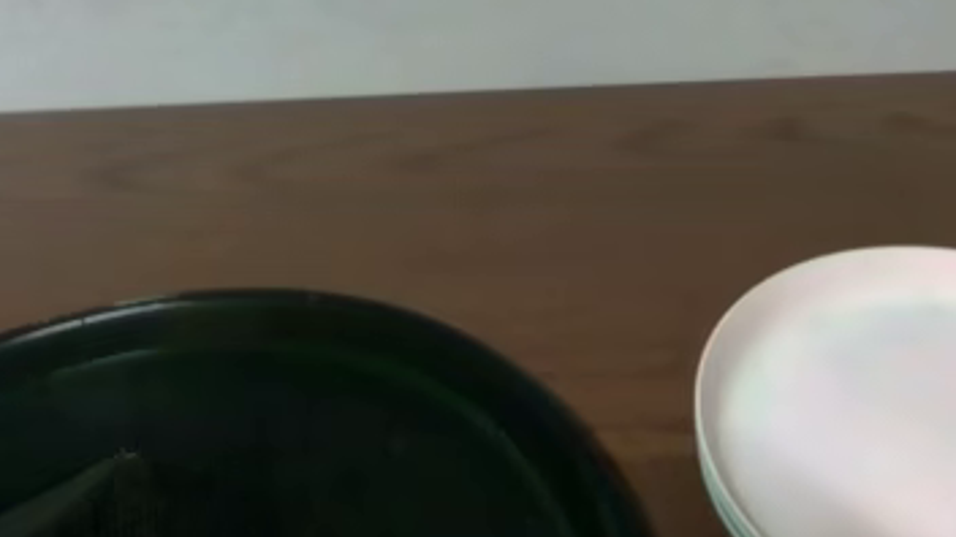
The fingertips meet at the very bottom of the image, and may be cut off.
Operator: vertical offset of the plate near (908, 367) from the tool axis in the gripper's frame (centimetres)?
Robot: 12.8 centimetres down
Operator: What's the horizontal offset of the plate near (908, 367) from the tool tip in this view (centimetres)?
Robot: 12.4 centimetres to the right
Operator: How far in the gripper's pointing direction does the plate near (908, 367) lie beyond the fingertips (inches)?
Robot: 8.4 inches
